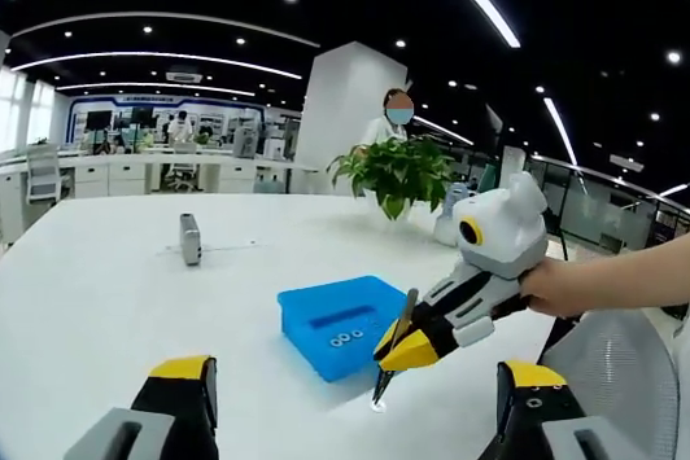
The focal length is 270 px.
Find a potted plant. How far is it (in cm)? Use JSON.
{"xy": [406, 171], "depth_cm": 75.9}
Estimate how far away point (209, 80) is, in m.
4.30
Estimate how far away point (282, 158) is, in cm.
330.9
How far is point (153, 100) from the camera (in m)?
3.95
